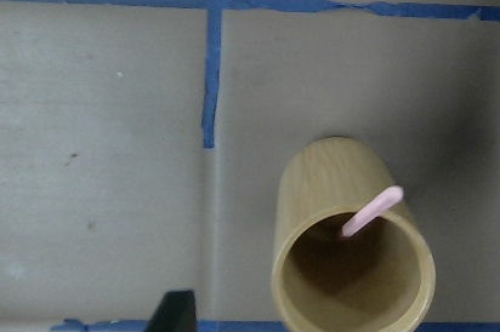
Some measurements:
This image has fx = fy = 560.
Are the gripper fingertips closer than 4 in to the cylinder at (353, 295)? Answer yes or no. No.
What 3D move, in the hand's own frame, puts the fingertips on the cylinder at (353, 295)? 0.2 in right, then 3.0 in down, then 6.6 in forward.
